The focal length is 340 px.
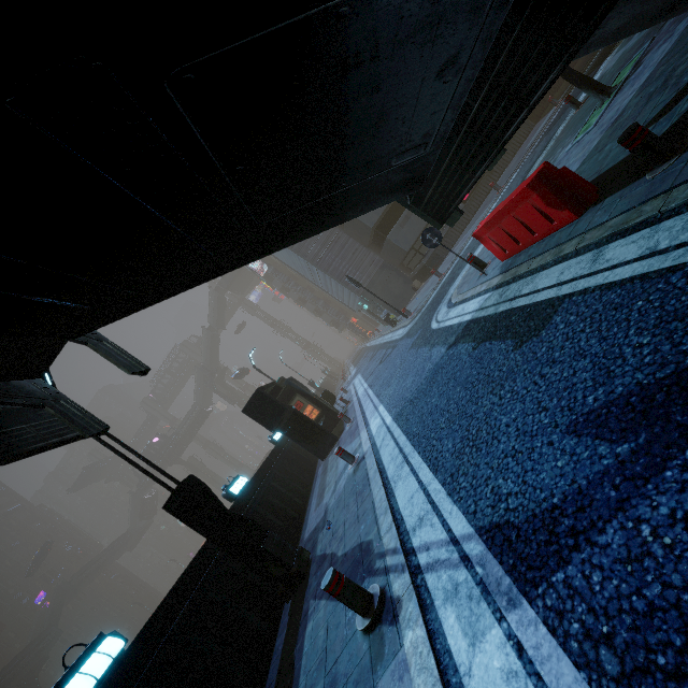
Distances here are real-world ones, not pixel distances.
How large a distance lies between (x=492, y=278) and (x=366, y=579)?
6.30 meters

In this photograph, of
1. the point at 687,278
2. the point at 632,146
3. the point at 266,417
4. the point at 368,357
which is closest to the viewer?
the point at 687,278

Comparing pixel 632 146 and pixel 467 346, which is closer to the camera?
pixel 632 146

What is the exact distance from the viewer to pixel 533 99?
120 inches

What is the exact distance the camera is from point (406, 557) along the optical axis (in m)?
3.81

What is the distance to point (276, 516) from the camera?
948 centimetres

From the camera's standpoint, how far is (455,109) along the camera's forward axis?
3.53 metres

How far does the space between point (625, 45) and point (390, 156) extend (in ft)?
40.4

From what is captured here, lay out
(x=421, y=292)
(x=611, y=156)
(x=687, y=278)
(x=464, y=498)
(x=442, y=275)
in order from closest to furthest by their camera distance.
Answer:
(x=687, y=278)
(x=464, y=498)
(x=611, y=156)
(x=442, y=275)
(x=421, y=292)

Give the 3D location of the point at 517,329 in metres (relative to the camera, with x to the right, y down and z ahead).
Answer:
(2.45, -0.20, 4.85)

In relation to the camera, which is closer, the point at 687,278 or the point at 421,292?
the point at 687,278

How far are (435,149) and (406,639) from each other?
201 inches

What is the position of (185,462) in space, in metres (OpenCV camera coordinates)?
(-30.25, 22.66, 65.62)

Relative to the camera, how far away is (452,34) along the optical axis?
254cm

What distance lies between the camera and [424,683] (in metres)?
2.48

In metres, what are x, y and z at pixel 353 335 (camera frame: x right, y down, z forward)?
(2.08, -1.84, 78.31)

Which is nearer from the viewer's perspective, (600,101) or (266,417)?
(600,101)

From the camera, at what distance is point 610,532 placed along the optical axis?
77.7 inches

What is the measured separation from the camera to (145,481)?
60.6 m

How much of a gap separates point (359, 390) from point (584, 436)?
15823 mm

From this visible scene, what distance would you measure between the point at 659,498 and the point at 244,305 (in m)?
80.1

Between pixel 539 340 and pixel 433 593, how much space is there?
115 inches

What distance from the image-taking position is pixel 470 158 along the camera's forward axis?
4.15 metres
